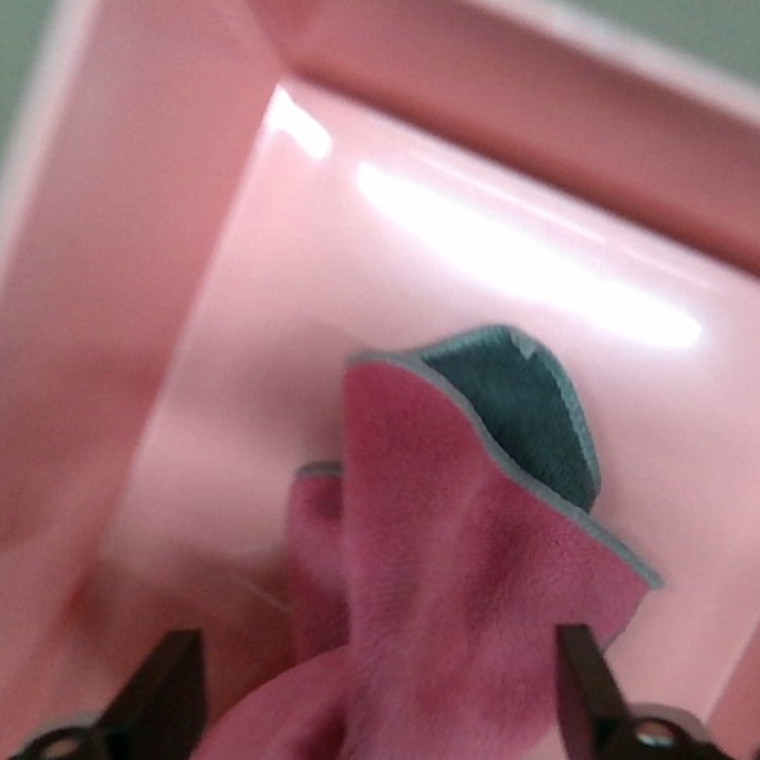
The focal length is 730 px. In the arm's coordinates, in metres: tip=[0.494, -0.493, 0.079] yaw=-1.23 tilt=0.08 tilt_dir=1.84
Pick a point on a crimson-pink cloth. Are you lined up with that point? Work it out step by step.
Crimson-pink cloth: pixel (439, 566)
Spot straight below the gripper: (402, 575)
Gap right in the picture ≈ 0.010 m
Gap up in the picture ≈ -0.001 m
Picture right, in the arm's axes = (cos(yaw), sin(yaw)) = (cos(-1.23), sin(-1.23)) = (0.334, -0.942)
Picture up, in the arm's axes = (-sin(yaw), cos(yaw)) = (0.942, 0.334)
Move = gap right * picture right + gap up * picture up = 0.010 * (0.334, -0.942) + (-0.001) * (0.942, 0.334) = (0.002, -0.010) m
Goal = tip + move = (0.494, -0.493) + (0.002, -0.010) = (0.496, -0.503) m
Length of the move = sqrt(0.002^2 + (-0.010)^2) = 0.010 m
Lined up (within 0.02 m)? 0.010 < 0.02, so yes
